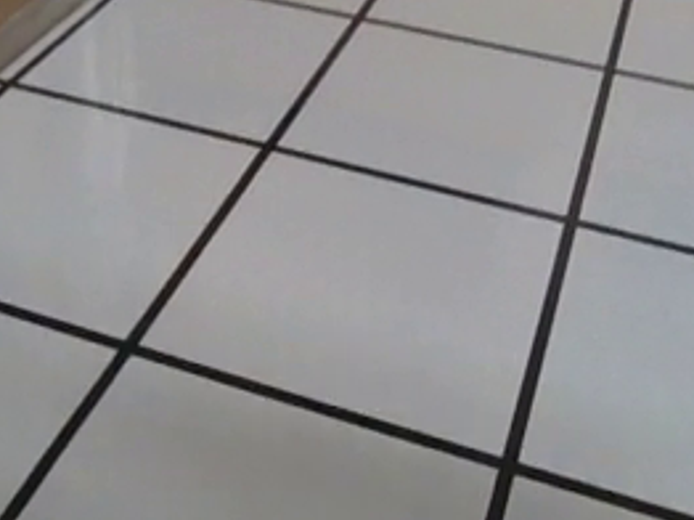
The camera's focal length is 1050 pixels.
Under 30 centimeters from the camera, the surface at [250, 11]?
No.

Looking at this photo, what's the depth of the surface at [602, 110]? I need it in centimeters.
Approx. 37.8 centimeters.

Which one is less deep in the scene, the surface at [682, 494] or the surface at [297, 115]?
The surface at [682, 494].

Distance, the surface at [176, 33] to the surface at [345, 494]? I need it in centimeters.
Approx. 22.4 centimeters.

